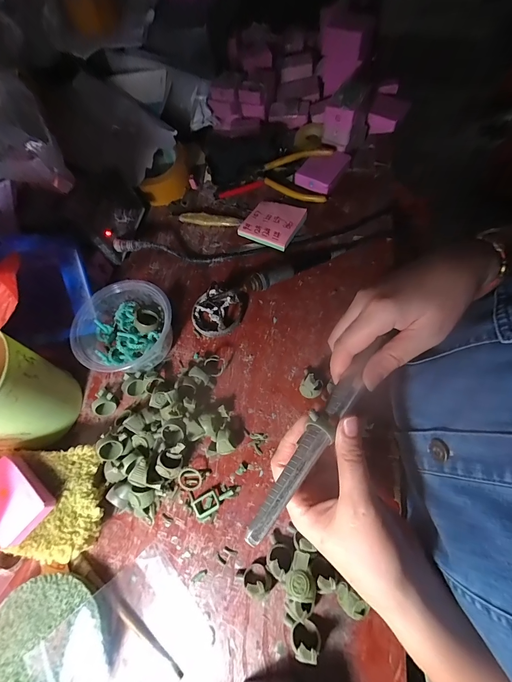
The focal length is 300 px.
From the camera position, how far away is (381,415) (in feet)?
1.098

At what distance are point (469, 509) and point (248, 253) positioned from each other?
14.60 inches

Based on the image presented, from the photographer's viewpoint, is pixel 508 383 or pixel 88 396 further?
pixel 88 396

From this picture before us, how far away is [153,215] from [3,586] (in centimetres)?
49.0

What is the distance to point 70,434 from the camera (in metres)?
0.350

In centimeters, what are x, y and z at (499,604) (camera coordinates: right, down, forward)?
(13.2, 14.3, 16.3)

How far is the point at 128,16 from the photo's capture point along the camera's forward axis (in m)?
0.482

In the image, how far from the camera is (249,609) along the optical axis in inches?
10.46

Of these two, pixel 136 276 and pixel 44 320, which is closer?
pixel 44 320

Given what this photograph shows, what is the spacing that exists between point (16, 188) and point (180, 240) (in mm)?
221

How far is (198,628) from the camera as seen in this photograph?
10.35 inches

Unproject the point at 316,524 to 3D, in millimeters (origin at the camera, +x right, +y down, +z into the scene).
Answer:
(43, 130, 212)

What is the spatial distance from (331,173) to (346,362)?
388 millimetres

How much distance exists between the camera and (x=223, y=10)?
51.1 cm

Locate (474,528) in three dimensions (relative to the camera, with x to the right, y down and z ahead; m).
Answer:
(0.132, 0.113, 0.181)

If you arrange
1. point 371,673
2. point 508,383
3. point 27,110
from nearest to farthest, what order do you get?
point 508,383 < point 371,673 < point 27,110

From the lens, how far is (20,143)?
35.9 centimetres

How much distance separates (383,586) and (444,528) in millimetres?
55

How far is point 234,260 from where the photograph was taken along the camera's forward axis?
1.404ft

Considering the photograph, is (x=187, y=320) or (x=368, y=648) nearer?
(x=368, y=648)

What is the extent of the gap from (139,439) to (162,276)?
228 mm

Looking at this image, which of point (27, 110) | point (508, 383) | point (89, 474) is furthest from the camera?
point (27, 110)

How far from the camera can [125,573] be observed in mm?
287
